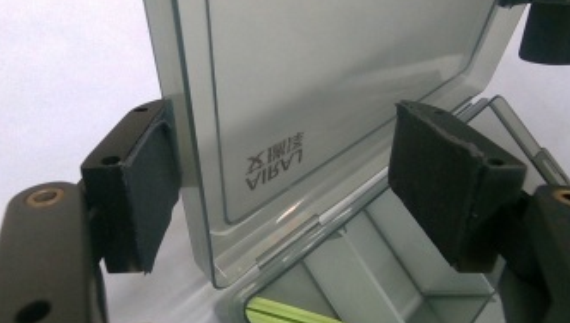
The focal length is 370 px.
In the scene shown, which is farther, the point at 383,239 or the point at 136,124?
the point at 383,239

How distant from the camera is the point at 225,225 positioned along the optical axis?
4.55 inches

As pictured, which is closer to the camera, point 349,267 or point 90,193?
point 90,193

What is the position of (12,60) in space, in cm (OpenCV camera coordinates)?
(-11.7, -4.3, 15.3)

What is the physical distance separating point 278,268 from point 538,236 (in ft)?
0.27

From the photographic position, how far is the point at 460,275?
0.17 meters

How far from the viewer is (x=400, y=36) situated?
0.14 m

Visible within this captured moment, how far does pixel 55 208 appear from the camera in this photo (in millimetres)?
64

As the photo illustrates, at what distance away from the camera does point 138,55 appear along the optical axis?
179mm

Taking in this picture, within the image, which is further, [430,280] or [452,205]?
[430,280]

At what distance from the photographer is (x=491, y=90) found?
0.29m

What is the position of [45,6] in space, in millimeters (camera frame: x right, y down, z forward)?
(-113, -73, 167)

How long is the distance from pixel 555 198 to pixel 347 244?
0.268 feet

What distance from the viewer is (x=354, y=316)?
0.16 meters

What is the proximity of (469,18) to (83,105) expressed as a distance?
183mm

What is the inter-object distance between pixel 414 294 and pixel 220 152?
146 millimetres

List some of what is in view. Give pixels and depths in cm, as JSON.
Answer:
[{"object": "raised lid", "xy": [328, 66], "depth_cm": 11.7}]

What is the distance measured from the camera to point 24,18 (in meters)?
0.16
